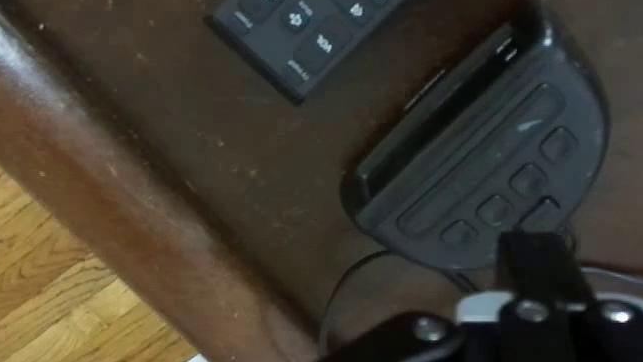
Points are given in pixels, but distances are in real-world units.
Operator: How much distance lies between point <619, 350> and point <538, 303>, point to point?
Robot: 1.9 centimeters
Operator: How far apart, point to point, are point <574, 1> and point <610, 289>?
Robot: 12.4 centimeters
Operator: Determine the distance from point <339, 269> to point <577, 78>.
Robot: 12.8 centimeters
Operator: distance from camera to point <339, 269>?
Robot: 30.6 centimeters
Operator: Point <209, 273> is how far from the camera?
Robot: 29.0 centimeters
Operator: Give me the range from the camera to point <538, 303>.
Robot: 12.6 centimeters
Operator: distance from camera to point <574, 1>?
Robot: 25.7 centimeters
